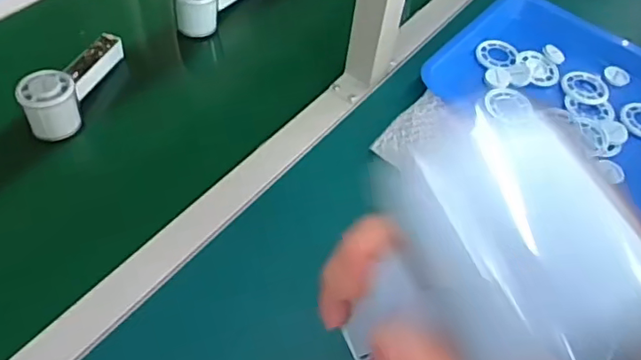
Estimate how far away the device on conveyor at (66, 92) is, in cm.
64.2
